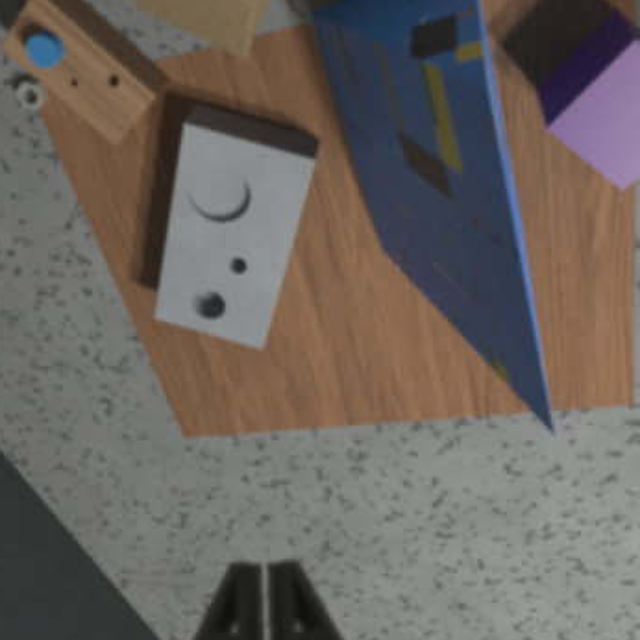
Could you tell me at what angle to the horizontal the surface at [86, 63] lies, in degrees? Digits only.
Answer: 0
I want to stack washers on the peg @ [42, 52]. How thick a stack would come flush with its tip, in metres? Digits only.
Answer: 0.009
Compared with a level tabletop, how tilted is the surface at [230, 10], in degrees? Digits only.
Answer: 55
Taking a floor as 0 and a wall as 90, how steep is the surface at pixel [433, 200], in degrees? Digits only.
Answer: 65
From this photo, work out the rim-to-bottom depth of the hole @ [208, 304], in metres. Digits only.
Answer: 0.013
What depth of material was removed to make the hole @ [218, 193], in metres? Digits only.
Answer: 0.004
